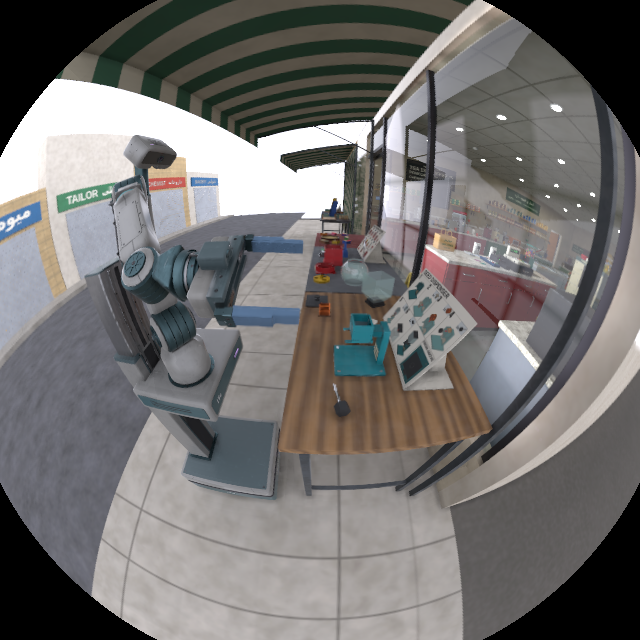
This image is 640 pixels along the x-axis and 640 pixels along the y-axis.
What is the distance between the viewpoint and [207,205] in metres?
12.083

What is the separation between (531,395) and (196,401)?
0.891 meters

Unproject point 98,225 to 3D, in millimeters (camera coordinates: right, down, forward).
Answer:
(-7962, -3397, 4267)

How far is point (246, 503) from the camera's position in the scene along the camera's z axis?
0.856 meters

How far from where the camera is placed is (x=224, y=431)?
1.016m

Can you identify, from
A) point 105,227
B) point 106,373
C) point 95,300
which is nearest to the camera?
point 95,300

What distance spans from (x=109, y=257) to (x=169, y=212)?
457.7 cm

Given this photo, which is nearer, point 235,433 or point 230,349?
point 230,349

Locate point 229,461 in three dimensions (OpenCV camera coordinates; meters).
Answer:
(-0.460, 0.719, 0.870)

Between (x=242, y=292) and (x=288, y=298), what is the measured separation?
738 mm

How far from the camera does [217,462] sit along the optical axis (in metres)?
0.853

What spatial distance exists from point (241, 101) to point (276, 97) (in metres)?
0.291

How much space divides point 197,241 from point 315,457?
793.0cm

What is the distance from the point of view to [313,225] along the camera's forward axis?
8.537 m

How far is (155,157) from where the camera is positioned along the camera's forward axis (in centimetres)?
34.6

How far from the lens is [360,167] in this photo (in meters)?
3.821

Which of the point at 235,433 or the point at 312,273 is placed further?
the point at 312,273

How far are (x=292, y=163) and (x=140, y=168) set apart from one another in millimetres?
5383

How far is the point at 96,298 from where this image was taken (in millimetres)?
365

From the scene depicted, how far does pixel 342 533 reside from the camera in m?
0.737

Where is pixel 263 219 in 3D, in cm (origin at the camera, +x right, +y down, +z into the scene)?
(-314.1, -558.8, 1087.1)

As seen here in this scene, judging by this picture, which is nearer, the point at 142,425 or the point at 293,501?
the point at 293,501

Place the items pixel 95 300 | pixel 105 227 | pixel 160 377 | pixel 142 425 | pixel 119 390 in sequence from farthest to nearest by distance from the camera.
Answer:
1. pixel 105 227
2. pixel 119 390
3. pixel 142 425
4. pixel 160 377
5. pixel 95 300
